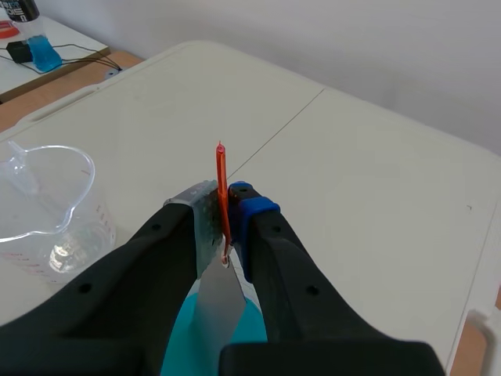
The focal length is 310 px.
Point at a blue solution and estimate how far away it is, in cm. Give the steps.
Pixel: (48, 60)
Opposite edges: (33, 56), (53, 49)
Span in pixels = √((53 - 33)² + (56 - 49)²) = 21 px
True span ≈ 5.7 cm
Distance = focal length × true span / span in pixels = 310 × 5.7 / 21 = 84.1 cm
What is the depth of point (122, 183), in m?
0.335
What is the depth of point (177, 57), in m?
0.505
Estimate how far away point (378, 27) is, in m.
0.498
